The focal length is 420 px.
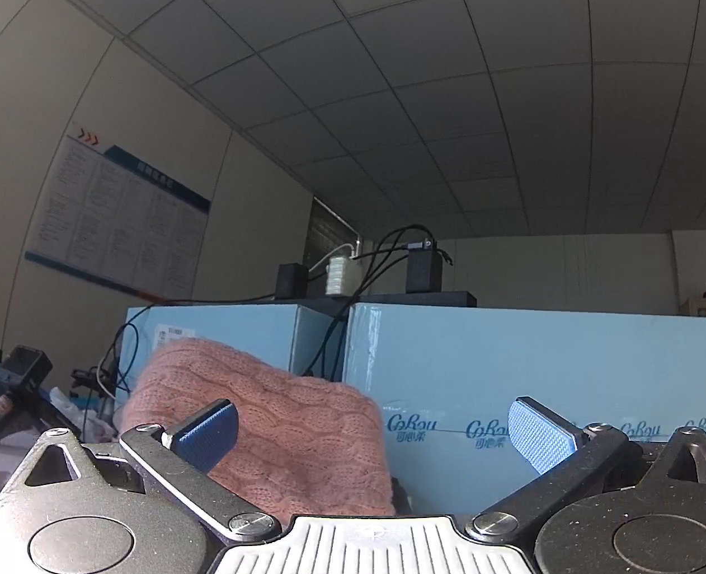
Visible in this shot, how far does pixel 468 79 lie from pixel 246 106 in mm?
1491

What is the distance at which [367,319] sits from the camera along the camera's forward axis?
48.7 cm

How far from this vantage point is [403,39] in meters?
1.922

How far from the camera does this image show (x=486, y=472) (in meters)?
0.395

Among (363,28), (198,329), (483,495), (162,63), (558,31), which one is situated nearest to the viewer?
(483,495)

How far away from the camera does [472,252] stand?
14.326 ft

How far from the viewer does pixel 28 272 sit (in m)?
1.599

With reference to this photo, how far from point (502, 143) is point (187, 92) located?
7.244ft

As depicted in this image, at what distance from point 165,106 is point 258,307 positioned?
7.858 feet

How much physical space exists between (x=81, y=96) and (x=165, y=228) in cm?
99.7

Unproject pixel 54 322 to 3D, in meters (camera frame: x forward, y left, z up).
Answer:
(1.730, 1.526, -0.164)

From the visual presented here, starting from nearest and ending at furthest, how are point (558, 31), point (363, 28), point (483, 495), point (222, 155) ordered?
point (483, 495)
point (558, 31)
point (363, 28)
point (222, 155)

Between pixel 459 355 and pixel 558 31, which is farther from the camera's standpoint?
pixel 558 31

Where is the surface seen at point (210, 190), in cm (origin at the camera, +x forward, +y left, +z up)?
(273.5, 98.9, 66.8)

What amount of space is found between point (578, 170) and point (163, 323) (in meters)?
3.097

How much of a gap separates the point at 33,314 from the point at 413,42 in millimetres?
2385

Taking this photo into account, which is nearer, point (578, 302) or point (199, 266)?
point (199, 266)

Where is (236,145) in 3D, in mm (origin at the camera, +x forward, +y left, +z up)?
(2959, 884, 1065)

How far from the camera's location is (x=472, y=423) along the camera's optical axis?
416mm

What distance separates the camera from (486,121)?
8.158 feet

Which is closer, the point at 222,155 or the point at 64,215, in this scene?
the point at 64,215

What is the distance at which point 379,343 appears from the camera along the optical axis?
473mm

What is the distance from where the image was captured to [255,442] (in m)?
0.266
